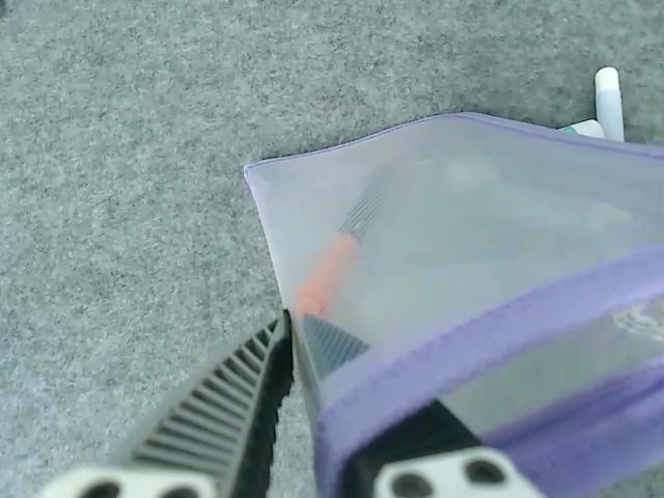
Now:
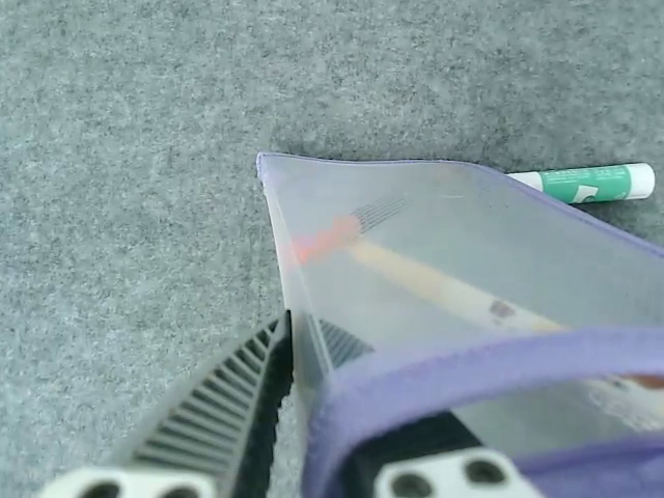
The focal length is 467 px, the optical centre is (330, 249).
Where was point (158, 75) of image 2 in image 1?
[85, 128]
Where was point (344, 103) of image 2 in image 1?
[275, 120]
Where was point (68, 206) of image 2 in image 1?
[18, 277]
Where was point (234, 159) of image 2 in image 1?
[175, 197]
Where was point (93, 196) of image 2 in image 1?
[41, 261]
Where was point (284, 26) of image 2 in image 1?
[202, 55]
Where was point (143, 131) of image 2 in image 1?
[79, 186]
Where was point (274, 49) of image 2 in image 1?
[196, 80]
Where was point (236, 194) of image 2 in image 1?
[182, 232]
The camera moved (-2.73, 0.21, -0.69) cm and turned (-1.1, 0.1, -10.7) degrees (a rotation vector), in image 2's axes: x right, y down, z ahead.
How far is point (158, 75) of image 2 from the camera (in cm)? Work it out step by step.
In image 1: (85, 128)
Lens distortion: small
Corrected for the turn = (85, 128) rotated by (1.1, -0.1, 10.7) degrees = (110, 74)
Parallax in x = 110 - 158 = -48 px
Pixels from centre = 110 - 330 = -220 px
Depth = (focal length * move right - pixels from centre * move ahead) / parallax = (467 * (-2.73) - (-220) * (-0.69)) / (-48) = (-1274.91 - 151.8) / (-48) = -1426.71 / (-48) = 29.7 cm
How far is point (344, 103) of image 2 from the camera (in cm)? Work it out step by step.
In image 1: (275, 120)
Lens distortion: small
Corrected for the turn = (275, 120) rotated by (1.1, -0.1, 10.7) degrees = (300, 102)
Parallax in x = 300 - 344 = -44 px
Pixels from centre = 300 - 330 = -30 px
Depth = (focal length * move right - pixels from centre * move ahead) / parallax = (467 * (-2.73) - (-30) * (-0.69)) / (-44) = (-1274.91 - 20.7) / (-44) = -1295.61 / (-44) = 29.4 cm
